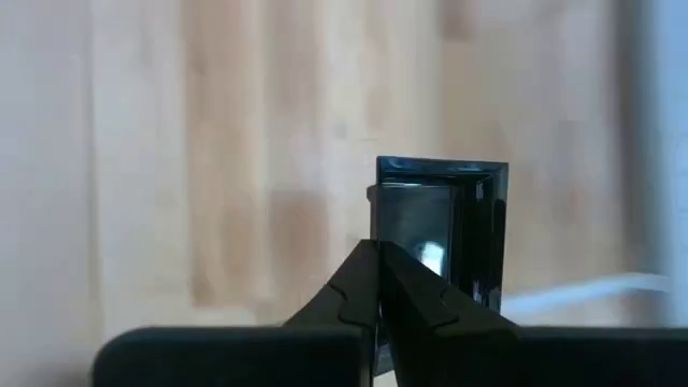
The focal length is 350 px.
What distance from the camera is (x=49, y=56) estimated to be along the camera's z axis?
175 mm

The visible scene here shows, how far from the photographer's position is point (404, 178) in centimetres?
11.3

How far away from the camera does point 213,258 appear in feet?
0.655

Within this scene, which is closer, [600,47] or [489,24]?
[489,24]

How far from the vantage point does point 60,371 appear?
0.567ft

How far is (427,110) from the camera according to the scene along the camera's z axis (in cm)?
25.4

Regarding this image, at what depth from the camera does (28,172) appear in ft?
0.559

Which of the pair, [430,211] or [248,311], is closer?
[430,211]

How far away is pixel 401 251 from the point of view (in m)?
0.098

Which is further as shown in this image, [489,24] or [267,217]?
[489,24]

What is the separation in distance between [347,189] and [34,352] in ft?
0.599

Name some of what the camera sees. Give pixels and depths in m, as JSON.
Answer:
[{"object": "square mini plate", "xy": [441, 231], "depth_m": 0.122}]

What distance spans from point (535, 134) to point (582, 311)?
16.1 centimetres

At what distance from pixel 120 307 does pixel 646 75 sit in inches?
18.81

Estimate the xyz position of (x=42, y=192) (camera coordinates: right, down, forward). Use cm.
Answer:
(-14.9, -0.1, 17.2)

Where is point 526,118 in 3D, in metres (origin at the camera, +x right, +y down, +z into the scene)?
(0.150, -0.063, 0.288)

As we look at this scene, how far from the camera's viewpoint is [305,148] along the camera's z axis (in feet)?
0.724

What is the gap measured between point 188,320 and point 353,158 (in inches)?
5.40
